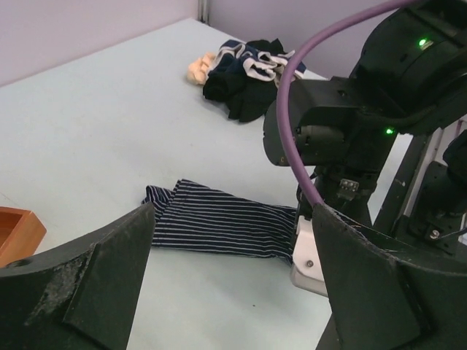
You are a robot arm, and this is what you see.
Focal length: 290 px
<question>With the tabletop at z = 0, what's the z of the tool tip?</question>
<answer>23 cm</answer>
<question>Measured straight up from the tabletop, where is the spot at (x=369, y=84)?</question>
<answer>24 cm</answer>
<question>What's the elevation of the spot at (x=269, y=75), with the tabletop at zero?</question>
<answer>6 cm</answer>
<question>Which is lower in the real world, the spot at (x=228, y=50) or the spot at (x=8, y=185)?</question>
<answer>The spot at (x=8, y=185)</answer>
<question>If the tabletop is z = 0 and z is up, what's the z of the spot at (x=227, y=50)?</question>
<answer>7 cm</answer>
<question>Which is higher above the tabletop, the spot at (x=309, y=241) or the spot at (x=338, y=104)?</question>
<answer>The spot at (x=338, y=104)</answer>
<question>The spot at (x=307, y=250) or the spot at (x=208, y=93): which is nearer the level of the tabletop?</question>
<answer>The spot at (x=208, y=93)</answer>
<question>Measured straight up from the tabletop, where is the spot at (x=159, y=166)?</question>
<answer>0 cm</answer>
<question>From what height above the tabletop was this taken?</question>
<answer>36 cm</answer>
